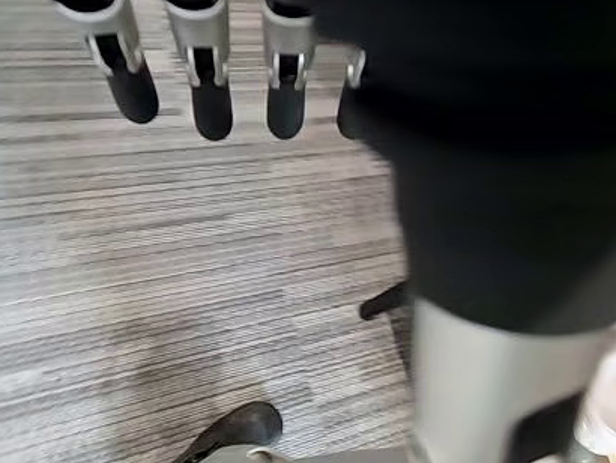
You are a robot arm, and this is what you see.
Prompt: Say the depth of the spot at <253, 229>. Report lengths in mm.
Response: 643

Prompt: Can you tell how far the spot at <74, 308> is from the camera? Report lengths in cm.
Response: 51.9

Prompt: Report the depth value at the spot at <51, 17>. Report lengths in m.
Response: 0.656

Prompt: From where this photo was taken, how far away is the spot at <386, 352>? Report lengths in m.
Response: 0.645

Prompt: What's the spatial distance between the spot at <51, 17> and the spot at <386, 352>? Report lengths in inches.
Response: 25.3

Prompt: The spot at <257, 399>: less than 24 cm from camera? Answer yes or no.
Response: no

